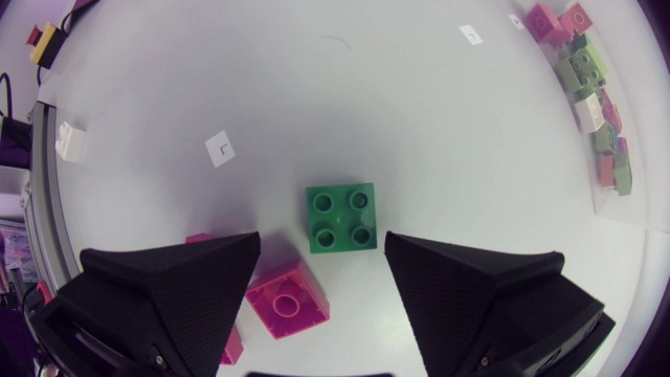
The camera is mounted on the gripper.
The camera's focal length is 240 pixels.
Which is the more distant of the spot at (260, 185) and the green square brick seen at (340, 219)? the spot at (260, 185)
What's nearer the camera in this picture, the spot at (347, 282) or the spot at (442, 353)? the spot at (442, 353)
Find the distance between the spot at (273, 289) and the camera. 0.110 meters
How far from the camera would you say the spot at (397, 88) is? 0.132 meters
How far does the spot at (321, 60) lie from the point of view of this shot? 0.134 meters
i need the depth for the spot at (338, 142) 0.130 meters
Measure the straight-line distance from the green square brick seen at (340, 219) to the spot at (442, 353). 0.073 meters
